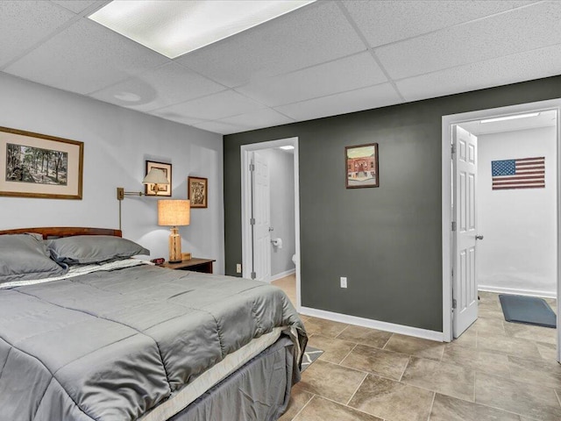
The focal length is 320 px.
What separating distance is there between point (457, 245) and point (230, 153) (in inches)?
121

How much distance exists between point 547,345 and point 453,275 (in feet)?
3.25

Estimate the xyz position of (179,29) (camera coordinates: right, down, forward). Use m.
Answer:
(-0.65, -1.17, 2.04)

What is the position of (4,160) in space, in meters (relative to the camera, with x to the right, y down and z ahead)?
(-2.17, -0.39, 2.48)

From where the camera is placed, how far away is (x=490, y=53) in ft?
7.17

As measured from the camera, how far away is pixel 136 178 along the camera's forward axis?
3.41 m

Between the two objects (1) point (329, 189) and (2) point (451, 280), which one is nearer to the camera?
(2) point (451, 280)

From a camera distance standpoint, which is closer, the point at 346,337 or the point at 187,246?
the point at 346,337

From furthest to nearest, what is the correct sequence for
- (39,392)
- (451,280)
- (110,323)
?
(451,280) → (110,323) → (39,392)

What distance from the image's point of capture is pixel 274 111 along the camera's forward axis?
3486 millimetres

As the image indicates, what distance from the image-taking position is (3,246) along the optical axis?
2154mm

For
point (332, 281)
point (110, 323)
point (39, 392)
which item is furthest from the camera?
point (332, 281)

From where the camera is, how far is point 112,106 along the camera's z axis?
319 cm

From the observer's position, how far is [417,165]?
319 centimetres

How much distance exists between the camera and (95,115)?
305 centimetres

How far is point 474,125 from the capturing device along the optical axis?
4.28 m

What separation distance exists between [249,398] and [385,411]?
907 mm

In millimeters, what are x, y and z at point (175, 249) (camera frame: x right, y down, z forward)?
(-1177, 438, 3543)

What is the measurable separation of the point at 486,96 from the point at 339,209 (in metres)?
1.75

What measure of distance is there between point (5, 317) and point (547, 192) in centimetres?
591

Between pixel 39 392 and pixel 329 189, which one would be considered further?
pixel 329 189

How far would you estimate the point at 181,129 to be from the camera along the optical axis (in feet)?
13.0

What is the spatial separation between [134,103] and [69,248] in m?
1.55
